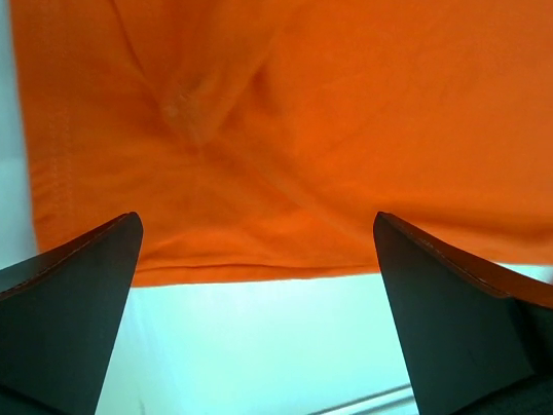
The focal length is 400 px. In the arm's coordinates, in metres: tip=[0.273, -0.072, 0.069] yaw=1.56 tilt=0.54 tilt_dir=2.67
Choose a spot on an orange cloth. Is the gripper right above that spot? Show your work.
Orange cloth: at (254, 85)
Where the gripper would land: (228, 167)
Offset right in the picture ≈ 0.014 m
Offset up in the picture ≈ 0.038 m
Picture right, in the arm's axes = (cos(yaw), sin(yaw)) = (cos(1.56), sin(1.56)) = (0.011, 1.000)
Picture up, in the arm's axes = (-sin(yaw), cos(yaw)) = (-1.000, 0.011)
Move = offset right × picture right + offset up × picture up = 0.014 × (0.011, 1.000) + 0.038 × (-1.000, 0.011) = (-0.038, 0.014) m
New position = tip + move = (0.273, -0.072) + (-0.038, 0.014) = (0.235, -0.058) m
Length of the move = √((-0.038)² + 0.014²) = 0.040 m
Lined up (within 0.02 m)? 0.040 ≥ 0.02, so no
